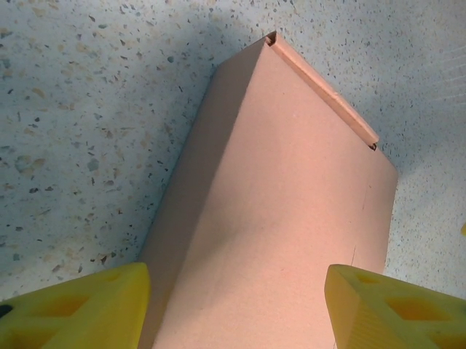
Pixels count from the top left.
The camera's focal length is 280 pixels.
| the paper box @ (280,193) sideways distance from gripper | 0.018 meters right |
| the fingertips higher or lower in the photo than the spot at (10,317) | higher |
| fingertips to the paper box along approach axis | 0.038 meters |
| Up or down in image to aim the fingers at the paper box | up |
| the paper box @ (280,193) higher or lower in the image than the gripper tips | higher |
